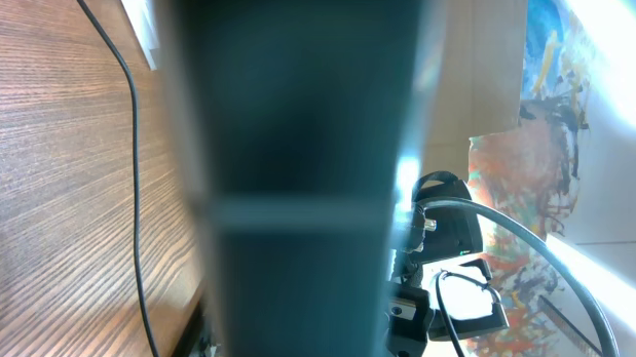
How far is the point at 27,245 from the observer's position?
0.832ft

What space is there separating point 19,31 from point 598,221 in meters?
3.332

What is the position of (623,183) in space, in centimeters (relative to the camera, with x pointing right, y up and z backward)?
(223.0, -3.4, -242.8)

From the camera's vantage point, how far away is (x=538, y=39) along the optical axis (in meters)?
2.311

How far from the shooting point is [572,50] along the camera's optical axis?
229.8cm

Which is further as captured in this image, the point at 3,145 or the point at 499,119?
the point at 499,119

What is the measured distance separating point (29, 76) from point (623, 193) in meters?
3.302

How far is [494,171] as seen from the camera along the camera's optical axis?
262.8 cm

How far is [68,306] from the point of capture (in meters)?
0.287

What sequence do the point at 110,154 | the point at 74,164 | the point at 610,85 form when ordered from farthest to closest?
the point at 610,85, the point at 110,154, the point at 74,164

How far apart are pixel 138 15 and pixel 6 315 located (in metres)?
0.367

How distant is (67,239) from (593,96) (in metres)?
3.066

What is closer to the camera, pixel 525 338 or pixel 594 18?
pixel 594 18

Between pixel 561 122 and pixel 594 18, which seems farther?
pixel 561 122

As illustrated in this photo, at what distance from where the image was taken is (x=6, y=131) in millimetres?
245

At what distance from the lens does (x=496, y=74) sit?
91.5 cm

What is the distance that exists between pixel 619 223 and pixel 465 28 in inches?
100.84

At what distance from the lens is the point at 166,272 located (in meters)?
0.455

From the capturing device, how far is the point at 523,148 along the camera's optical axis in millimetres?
2545

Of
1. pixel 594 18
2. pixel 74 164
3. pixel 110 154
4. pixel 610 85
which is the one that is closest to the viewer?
pixel 74 164

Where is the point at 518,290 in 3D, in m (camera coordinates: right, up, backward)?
(1.768, -0.993, -2.929)

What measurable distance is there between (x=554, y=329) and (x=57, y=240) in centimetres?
368.2

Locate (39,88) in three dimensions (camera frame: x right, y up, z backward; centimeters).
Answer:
(-23.5, 7.6, -27.7)
